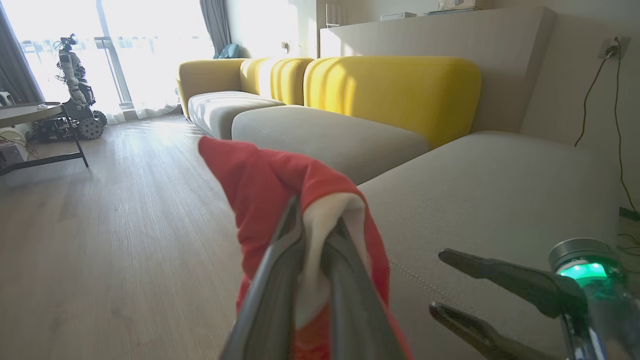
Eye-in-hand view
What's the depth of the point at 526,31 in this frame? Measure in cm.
105.1 centimetres
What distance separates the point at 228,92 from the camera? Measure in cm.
241.4 centimetres
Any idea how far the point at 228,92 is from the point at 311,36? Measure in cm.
96.8 centimetres
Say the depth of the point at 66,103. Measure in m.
2.310 metres
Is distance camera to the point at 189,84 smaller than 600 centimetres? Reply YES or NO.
YES
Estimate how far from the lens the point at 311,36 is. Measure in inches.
87.5 inches
